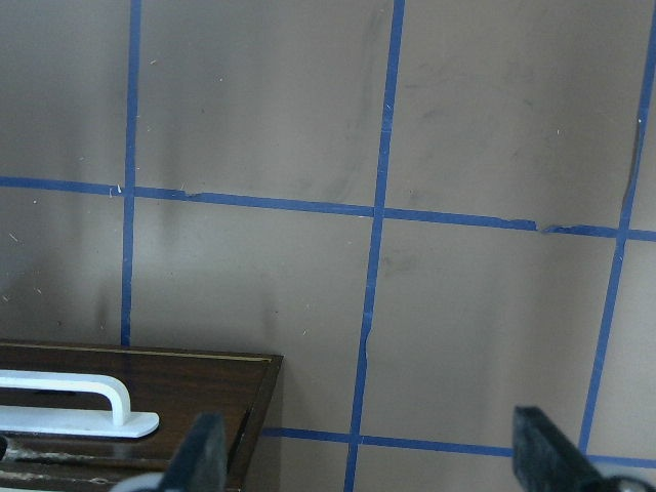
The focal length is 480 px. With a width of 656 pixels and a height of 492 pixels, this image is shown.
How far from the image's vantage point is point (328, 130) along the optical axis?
0.452 metres

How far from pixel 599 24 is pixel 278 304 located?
1.311 ft

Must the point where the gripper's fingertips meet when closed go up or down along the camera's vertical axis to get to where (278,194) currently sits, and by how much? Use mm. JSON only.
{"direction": "up", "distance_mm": 110}

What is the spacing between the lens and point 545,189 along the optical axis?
0.457 metres

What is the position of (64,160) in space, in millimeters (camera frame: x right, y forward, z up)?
(-257, 460, 85)

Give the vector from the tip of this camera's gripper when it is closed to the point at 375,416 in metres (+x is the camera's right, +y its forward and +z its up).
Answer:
(0.036, 0.335, -0.118)

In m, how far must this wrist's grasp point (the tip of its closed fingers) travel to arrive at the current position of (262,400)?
0.264

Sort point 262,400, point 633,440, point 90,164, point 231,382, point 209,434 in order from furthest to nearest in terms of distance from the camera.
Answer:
point 633,440 → point 90,164 → point 231,382 → point 262,400 → point 209,434

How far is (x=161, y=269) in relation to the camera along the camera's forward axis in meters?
0.475

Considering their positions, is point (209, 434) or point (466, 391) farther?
point (466, 391)

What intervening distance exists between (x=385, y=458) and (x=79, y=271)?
369mm

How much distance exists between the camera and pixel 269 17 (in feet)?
1.434

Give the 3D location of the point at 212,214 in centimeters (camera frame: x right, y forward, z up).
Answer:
(-11.4, 46.6, 3.2)

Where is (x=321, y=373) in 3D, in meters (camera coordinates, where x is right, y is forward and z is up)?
(-0.008, 0.489, -0.129)

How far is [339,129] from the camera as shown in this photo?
0.451 metres

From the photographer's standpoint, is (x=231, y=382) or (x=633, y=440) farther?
(x=633, y=440)

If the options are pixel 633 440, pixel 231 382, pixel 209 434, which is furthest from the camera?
pixel 633 440

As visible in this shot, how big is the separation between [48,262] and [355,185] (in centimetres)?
31.5

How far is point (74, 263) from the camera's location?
1.558 ft

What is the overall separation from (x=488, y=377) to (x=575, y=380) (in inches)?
3.51

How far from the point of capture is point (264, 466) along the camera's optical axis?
50.5cm

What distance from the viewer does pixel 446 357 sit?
48.4 cm

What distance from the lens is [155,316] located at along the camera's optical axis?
482 mm

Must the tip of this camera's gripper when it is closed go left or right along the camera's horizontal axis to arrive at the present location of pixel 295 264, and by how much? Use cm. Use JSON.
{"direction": "left", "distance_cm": 4.6}

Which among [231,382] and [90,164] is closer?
[231,382]

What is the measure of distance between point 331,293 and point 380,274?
5.3 cm

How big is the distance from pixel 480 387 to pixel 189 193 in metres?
0.352
